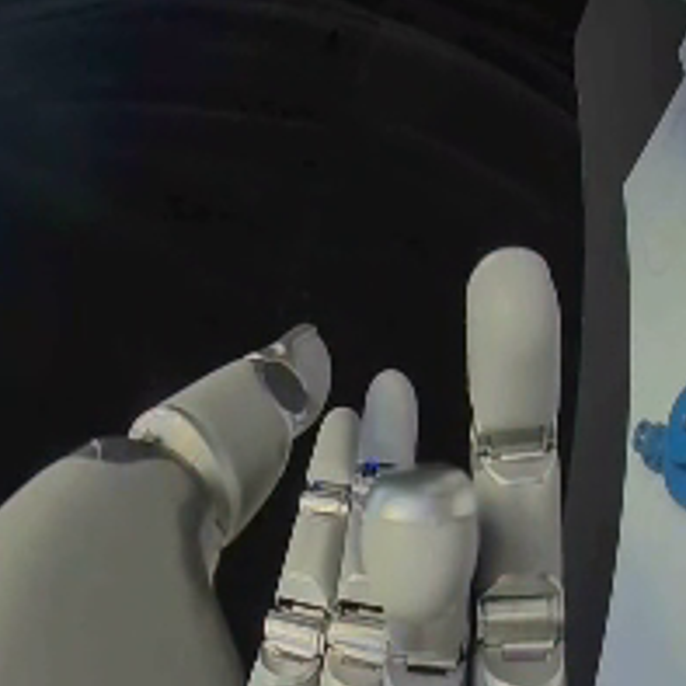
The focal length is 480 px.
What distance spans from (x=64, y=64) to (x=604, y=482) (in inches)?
46.08

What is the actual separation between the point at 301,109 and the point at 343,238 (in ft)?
0.845

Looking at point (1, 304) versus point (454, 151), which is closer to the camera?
point (1, 304)

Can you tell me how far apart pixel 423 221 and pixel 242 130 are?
33.2cm

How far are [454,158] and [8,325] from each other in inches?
30.39

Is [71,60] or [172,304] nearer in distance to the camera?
[172,304]

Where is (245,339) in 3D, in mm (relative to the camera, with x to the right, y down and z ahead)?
(-131, -6, 643)

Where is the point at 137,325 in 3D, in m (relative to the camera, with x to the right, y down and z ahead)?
(-0.289, -0.030, 0.641)

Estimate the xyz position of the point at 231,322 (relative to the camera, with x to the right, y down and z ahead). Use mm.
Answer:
(-152, -26, 653)

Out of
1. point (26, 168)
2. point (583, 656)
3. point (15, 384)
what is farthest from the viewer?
point (26, 168)

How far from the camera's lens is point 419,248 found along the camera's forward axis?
0.735 meters

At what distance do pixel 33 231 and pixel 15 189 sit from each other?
122 mm

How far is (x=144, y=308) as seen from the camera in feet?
2.145

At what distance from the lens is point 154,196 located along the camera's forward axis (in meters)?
0.747

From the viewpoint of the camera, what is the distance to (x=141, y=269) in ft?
2.240

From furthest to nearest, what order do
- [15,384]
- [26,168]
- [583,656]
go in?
[26,168]
[15,384]
[583,656]

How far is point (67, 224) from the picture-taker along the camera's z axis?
71.9 centimetres

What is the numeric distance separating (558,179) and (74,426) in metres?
0.875

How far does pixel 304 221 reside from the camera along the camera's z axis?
0.739m

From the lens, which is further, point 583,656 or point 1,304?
point 1,304

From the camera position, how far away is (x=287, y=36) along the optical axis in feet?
3.158

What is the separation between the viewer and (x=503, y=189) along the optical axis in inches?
32.10

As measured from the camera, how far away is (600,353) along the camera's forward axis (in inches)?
14.29
